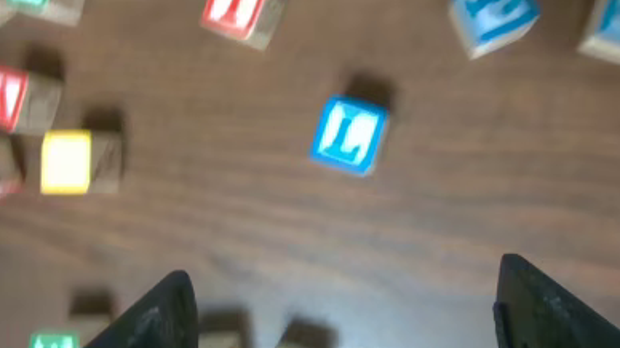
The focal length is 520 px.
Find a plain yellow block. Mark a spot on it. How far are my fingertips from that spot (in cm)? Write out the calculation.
Where the fingertips would meet: at (332, 310), depth ~ 9.5 cm
Plain yellow block: at (67, 144), depth ~ 28.4 cm
Ahead = object depth - fingertip depth = 28.4 - 9.5 = 18.9 cm
Right of the fingertips ~ -14.6 cm
Down from the fingertips ~ -2.2 cm
Distance = sqrt(ahead**2 + right**2 + down**2) = sqrt(18.9**2 + (-14.6)**2 + (-2.2)**2) = 24.0 cm
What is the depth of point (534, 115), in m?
0.265
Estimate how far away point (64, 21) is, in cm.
32.5
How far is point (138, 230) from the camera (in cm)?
30.5
